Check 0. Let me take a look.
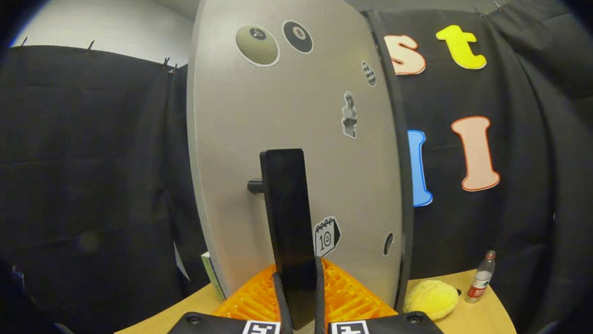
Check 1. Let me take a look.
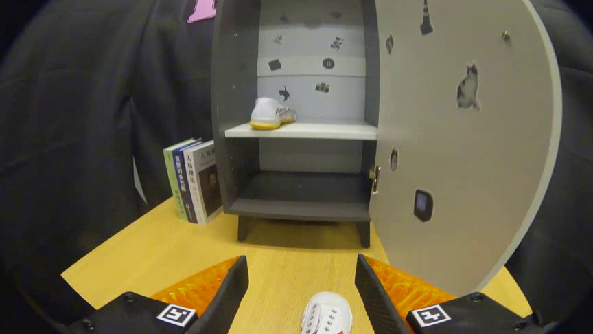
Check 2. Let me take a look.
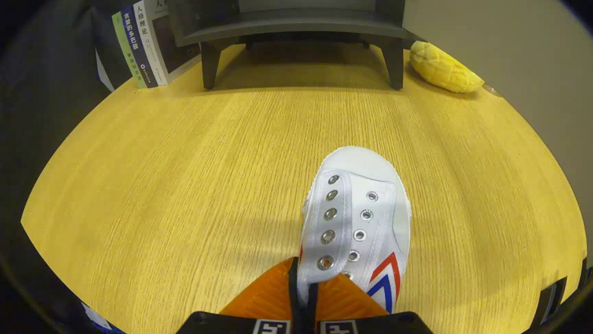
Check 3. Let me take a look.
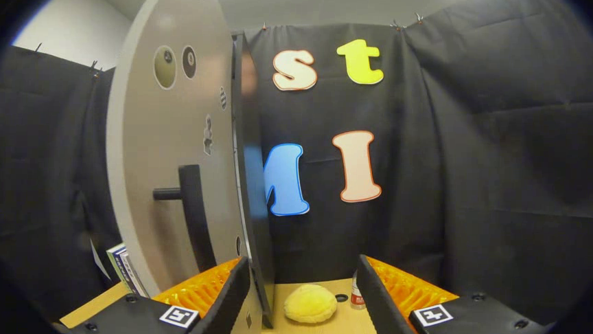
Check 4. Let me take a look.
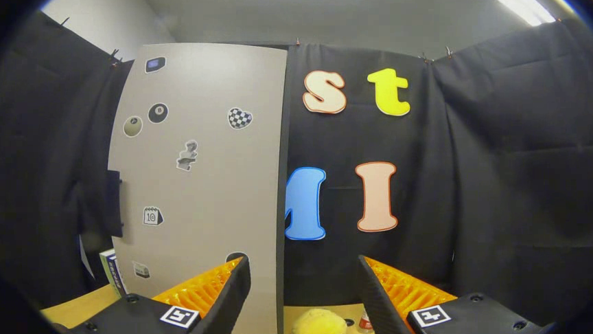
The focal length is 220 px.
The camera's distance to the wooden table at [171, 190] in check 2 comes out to 20.6 cm.
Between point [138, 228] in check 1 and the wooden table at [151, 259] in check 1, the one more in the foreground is the wooden table at [151, 259] in check 1.
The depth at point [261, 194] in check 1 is 53.5 cm.
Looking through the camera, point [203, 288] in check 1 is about 9.3 cm away.
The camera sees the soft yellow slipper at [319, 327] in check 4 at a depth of 45.5 cm.
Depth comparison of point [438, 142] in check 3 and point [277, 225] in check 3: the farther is point [277, 225] in check 3.
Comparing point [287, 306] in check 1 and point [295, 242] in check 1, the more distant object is point [295, 242] in check 1.
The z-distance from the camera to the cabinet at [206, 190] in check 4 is 35.4 cm.
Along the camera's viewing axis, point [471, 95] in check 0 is 57.9 cm out.
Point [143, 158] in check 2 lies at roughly 24.2 cm from the camera.
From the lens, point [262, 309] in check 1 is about 31.4 cm away.
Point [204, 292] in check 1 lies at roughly 9.0 cm from the camera.
